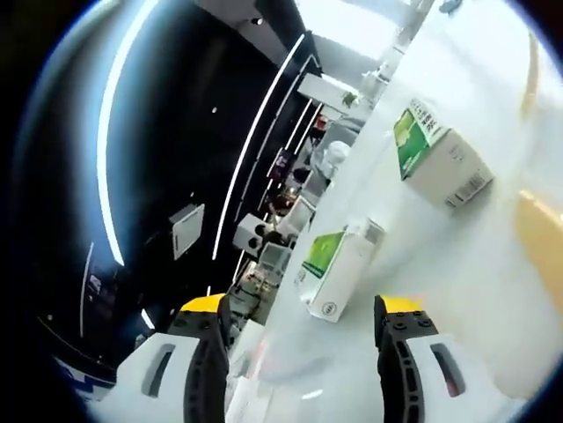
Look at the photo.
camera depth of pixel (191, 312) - 3.0 inches.
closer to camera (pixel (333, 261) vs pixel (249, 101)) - Pixel (333, 261).
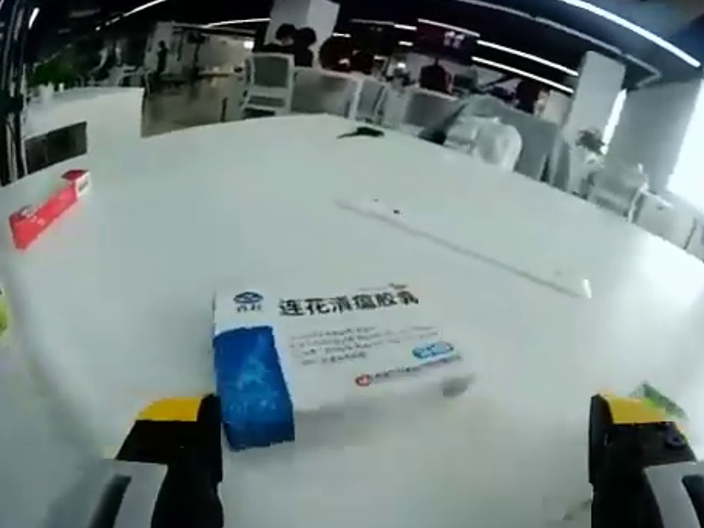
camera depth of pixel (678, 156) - 91.6 inches.
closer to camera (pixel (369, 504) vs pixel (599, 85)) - Pixel (369, 504).
